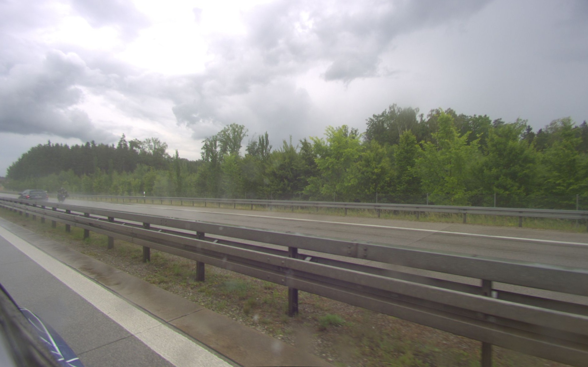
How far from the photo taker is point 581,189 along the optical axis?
44.4ft

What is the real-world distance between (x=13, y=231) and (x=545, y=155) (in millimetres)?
22540

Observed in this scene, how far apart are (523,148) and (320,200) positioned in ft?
39.5

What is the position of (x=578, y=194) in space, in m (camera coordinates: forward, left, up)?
(13.59, -12.83, -0.52)

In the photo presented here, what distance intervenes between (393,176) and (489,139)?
5297 mm

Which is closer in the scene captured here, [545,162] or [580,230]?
[580,230]

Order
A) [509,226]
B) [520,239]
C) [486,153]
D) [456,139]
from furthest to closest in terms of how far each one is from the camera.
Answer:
[456,139] > [486,153] > [509,226] > [520,239]

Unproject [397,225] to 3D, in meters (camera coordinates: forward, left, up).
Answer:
(13.14, -4.64, -1.80)

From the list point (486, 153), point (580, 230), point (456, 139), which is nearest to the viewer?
point (580, 230)

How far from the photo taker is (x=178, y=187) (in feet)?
119

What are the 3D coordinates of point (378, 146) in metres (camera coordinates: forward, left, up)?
(19.72, -5.78, 2.30)

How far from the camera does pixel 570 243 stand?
8.84m

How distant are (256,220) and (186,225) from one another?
3523 millimetres

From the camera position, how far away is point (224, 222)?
48.8 feet

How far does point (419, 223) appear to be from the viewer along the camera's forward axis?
1393 centimetres

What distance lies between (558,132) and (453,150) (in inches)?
175

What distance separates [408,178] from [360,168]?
118 inches

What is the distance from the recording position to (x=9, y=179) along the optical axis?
3513 millimetres

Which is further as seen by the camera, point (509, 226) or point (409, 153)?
point (409, 153)

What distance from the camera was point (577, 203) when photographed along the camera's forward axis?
13.5 metres

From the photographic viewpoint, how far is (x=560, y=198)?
1410 cm

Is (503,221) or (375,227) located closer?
(375,227)

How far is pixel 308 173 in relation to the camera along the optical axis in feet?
78.5
